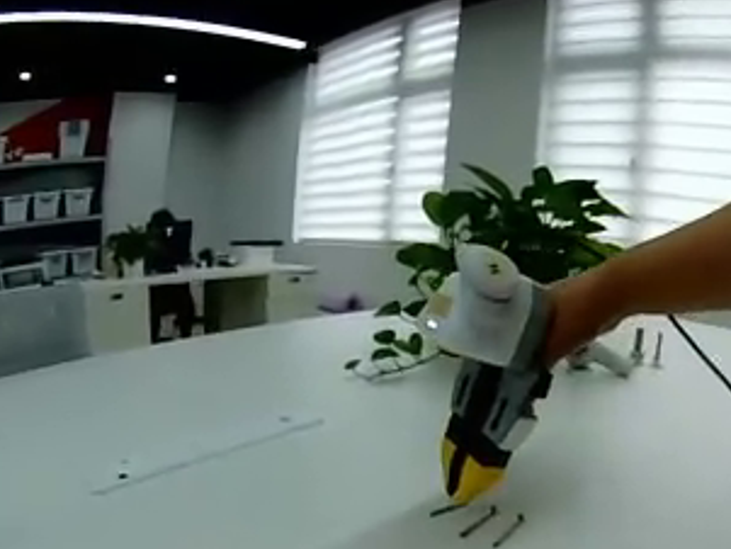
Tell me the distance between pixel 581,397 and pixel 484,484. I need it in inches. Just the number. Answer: 15.6
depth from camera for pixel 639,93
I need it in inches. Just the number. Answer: 88.3
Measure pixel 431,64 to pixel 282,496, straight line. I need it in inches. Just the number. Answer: 134.1
